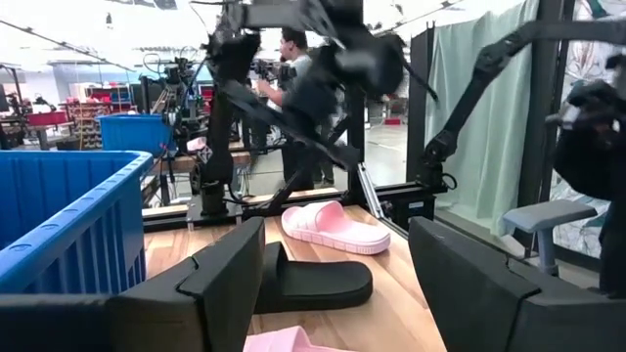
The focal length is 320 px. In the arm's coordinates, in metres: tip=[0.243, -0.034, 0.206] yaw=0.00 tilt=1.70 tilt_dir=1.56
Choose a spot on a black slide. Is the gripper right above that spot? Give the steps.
Black slide: at (303, 285)
Going straight down, the gripper lands: below the picture
Error right in the picture: about -0.035 m
Error up in the picture: about 0.293 m
Picture right, in the arm's axes = (cos(yaw), sin(yaw)) = (cos(0.00), sin(0.00)) = (1.000, 0.000)
Picture up, in the arm's axes = (-sin(yaw), cos(yaw)) = (0.000, 1.000)
Move = error right * picture right + error up * picture up = -0.035 * (1.000, 0.000) + 0.293 * (0.000, 1.000) = (-0.035, 0.293) m
Goal = tip + move = (0.243, -0.034) + (-0.035, 0.293) = (0.208, 0.259) m
Length of the move = sqrt((-0.035)^2 + 0.293^2) = 0.295 m
Lined up (within 0.02 m)? 0.295 >= 0.02, so no
